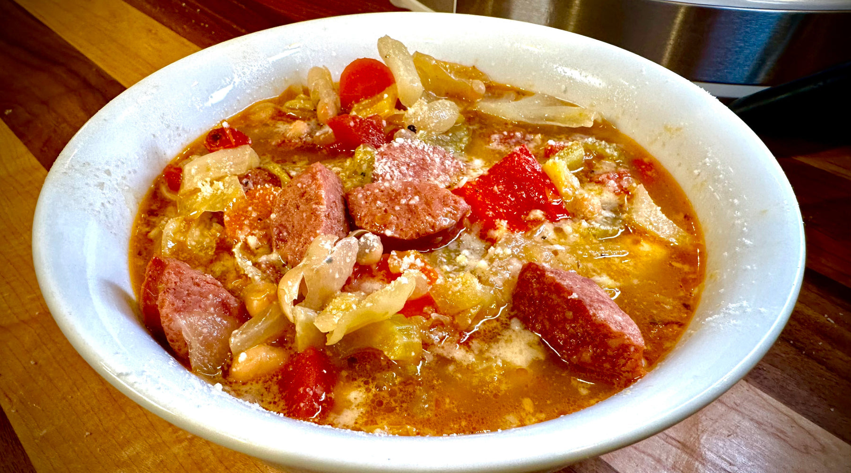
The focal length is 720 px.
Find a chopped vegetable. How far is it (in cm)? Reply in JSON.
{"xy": [539, 110], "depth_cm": 20.5}
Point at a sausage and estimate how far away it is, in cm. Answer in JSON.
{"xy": [579, 322], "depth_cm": 14.0}
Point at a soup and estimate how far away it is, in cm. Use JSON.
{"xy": [415, 253], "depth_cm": 15.8}
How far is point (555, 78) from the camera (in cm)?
21.2
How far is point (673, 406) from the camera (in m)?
0.116
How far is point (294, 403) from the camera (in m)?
0.132
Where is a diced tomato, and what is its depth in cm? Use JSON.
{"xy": [513, 193], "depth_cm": 17.4}
